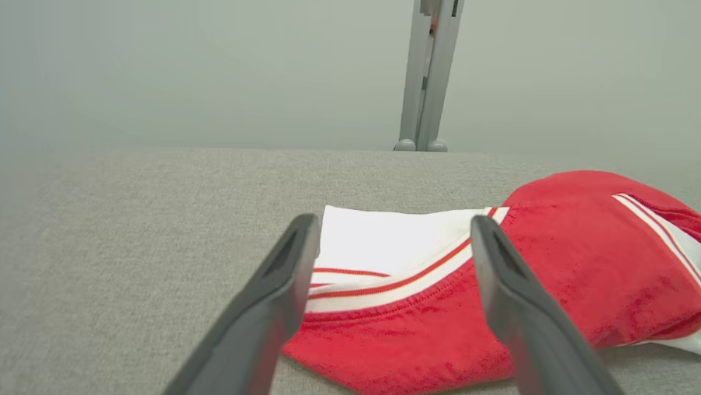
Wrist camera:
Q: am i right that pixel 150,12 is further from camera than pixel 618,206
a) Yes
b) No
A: a
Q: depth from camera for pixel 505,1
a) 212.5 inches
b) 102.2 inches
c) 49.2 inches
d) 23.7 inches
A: d
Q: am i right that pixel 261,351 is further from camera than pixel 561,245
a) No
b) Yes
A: a
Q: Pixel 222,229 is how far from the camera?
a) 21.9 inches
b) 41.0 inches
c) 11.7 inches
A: c
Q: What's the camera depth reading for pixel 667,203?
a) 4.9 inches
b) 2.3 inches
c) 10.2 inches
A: c
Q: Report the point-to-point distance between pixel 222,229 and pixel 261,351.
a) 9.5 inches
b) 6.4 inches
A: a
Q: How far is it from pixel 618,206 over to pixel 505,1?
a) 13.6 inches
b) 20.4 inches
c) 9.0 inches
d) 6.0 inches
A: b
